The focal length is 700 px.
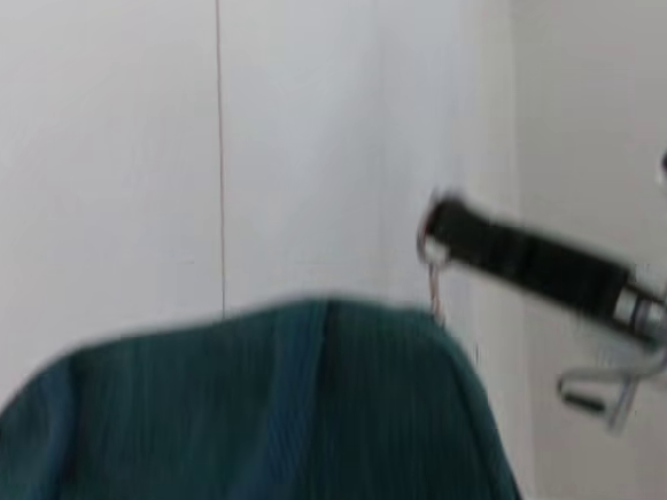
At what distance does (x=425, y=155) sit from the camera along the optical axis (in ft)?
3.712

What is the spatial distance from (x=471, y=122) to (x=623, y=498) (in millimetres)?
818

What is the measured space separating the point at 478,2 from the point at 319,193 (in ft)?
2.462

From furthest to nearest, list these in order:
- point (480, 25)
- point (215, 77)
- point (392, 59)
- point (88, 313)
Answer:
1. point (480, 25)
2. point (392, 59)
3. point (215, 77)
4. point (88, 313)

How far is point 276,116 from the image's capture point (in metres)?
0.775

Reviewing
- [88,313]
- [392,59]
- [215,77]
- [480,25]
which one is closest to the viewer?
[88,313]

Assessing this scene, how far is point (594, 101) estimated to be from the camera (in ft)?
4.882

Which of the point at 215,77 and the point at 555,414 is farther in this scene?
the point at 555,414

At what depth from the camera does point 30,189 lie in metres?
0.507

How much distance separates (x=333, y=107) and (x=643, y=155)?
827mm

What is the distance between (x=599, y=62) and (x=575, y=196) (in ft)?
0.933

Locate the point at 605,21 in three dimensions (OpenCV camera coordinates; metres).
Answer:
(0.569, -0.480, 1.476)

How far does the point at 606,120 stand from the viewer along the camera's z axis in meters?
1.473

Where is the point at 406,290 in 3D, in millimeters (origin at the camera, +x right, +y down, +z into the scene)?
(110, 61, 1049)

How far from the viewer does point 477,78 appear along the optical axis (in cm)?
136.2

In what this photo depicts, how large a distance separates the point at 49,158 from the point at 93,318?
0.414 ft

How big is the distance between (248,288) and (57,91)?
0.899 ft

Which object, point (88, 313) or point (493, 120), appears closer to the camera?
point (88, 313)

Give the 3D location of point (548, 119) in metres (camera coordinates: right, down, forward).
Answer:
(0.472, -0.287, 1.546)

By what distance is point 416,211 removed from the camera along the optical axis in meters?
1.091

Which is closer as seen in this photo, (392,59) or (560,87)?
(392,59)

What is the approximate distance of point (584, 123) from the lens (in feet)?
4.919

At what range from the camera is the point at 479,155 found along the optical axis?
1362 mm
